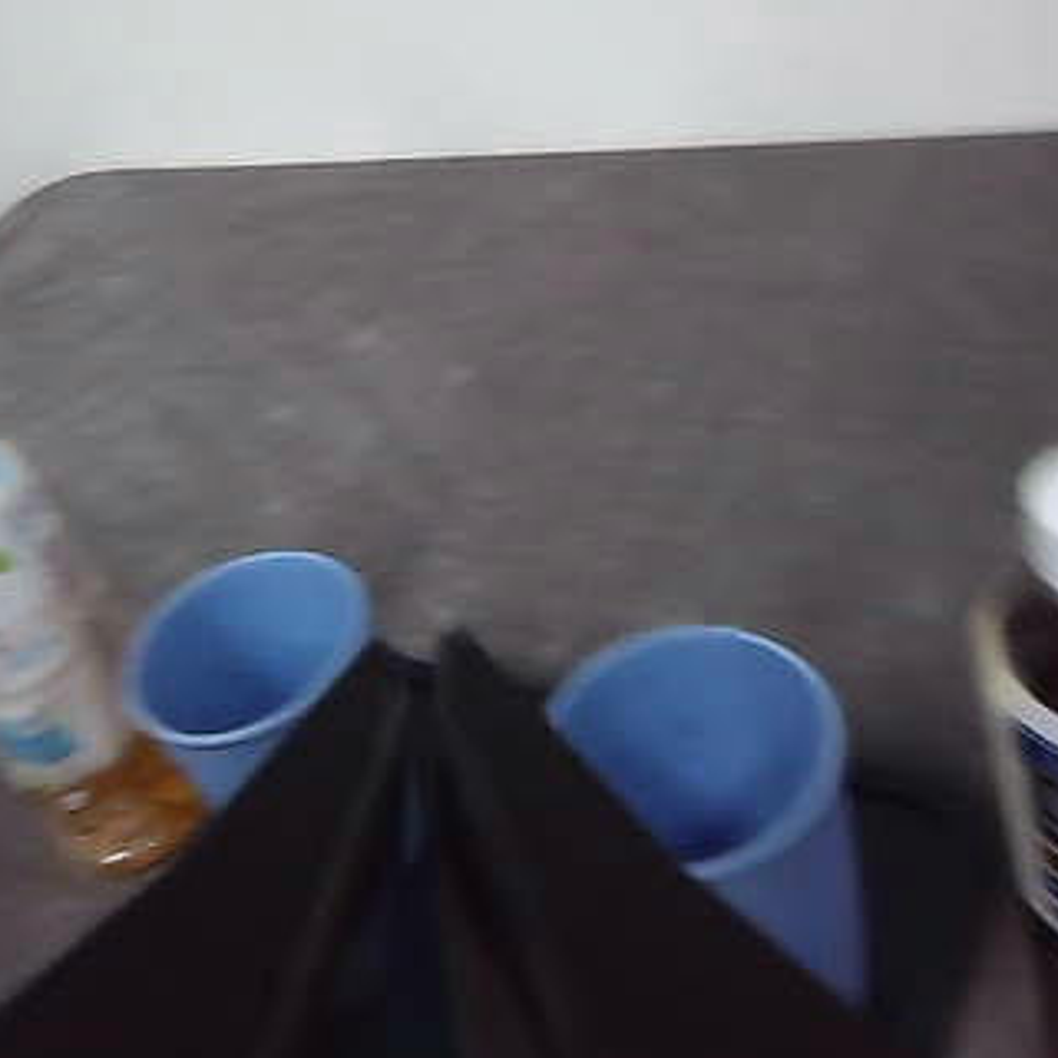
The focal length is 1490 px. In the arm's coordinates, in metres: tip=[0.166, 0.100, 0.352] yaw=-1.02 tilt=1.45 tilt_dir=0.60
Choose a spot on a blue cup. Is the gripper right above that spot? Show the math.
Blue cup: pixel (705, 729)
Spot straight below the gripper: below the image
Gap right in the image ≈ 0.003 m
Gap up in the image ≈ 0.235 m
Image right, in the arm's axes = (cos(yaw), sin(yaw)) = (cos(-1.02), sin(-1.02)) = (0.523, -0.852)
Image up, in the arm's axes = (-sin(yaw), cos(yaw)) = (0.852, 0.523)
Move = gap right × image right + gap up × image up = 0.003 × (0.523, -0.852) + 0.235 × (0.852, 0.523) = (0.202, 0.120) m
Target = tip + move = (0.166, 0.100) + (0.202, 0.120) = (0.368, 0.220) m
Length of the move = √(0.202² + 0.120²) = 0.235 m
Lined up (within 0.02 m)? 0.235 ≥ 0.02, so no
